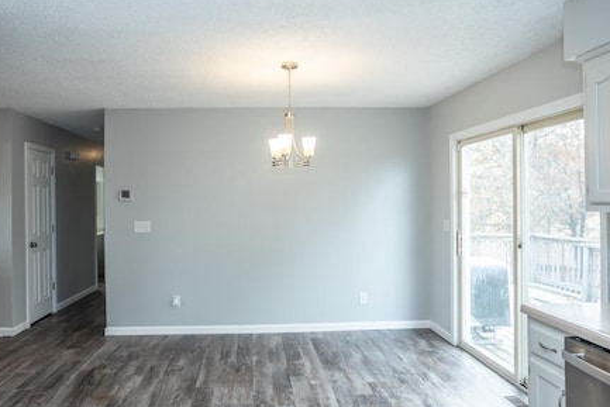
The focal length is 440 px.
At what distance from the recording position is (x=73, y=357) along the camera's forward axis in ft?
13.4

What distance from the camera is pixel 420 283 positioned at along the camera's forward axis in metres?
5.12

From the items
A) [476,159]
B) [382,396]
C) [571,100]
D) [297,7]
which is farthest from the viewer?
[476,159]

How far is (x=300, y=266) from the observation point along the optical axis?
494 centimetres

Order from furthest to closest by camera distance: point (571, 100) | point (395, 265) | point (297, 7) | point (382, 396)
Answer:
point (395, 265), point (382, 396), point (571, 100), point (297, 7)

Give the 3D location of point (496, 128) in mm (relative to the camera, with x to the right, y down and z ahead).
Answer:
(1558, -616, 3752)

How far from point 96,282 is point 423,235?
5.36 meters

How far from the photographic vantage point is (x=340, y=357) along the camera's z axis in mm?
4184

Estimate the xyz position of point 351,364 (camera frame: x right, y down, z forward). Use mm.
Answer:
(401, 1419, 4014)

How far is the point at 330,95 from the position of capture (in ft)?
14.2

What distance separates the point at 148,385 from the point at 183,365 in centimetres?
46

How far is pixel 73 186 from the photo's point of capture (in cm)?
629

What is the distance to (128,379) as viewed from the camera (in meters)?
3.58

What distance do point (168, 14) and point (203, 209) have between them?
2743 millimetres

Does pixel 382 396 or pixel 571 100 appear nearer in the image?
pixel 571 100

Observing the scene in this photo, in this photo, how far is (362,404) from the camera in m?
3.23

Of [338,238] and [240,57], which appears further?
[338,238]

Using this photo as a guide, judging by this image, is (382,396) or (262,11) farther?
(382,396)

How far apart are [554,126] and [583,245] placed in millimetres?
841

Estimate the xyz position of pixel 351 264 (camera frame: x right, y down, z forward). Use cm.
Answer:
(50, 67, 500)

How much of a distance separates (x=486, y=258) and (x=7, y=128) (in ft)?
16.6

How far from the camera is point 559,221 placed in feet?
10.5

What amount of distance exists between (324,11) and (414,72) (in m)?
1.46
